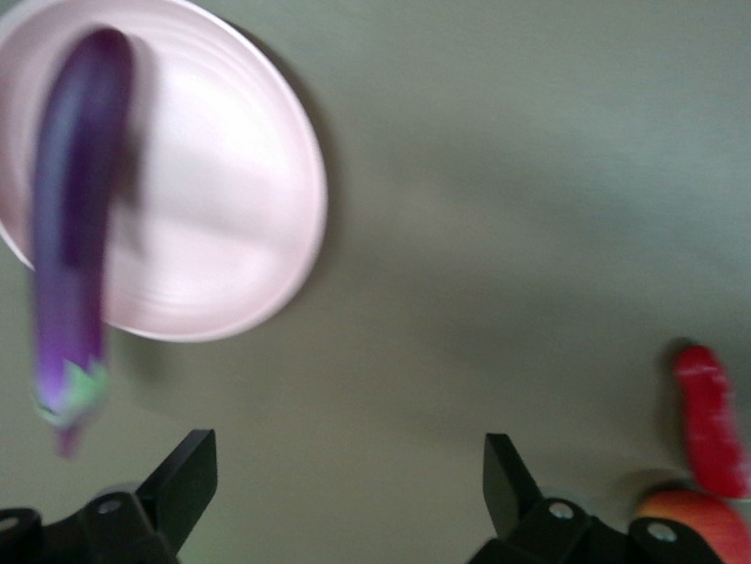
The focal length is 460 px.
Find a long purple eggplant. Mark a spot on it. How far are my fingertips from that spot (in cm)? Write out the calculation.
Where the fingertips would meet: at (350, 459), depth ≈ 16.4 cm
Long purple eggplant: at (85, 120), depth ≈ 22.8 cm
Forward = object depth − fingertip depth = 22.8 − 16.4 = 6.4 cm
Right of the fingertips ≈ -13.9 cm
Down from the fingertips ≈ -14.7 cm
Distance = √(forward² + right² + down²) = √(6.4² + (-13.9)² + (-14.7)²) = 21.2 cm
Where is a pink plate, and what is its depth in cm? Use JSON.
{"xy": [220, 205], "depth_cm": 28.0}
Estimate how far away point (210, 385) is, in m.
0.345
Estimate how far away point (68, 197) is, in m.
0.237
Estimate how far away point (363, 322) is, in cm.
32.1
